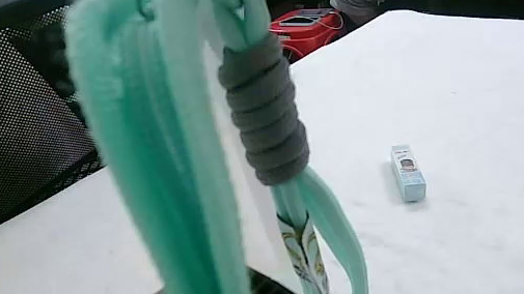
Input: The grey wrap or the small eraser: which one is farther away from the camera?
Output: the small eraser
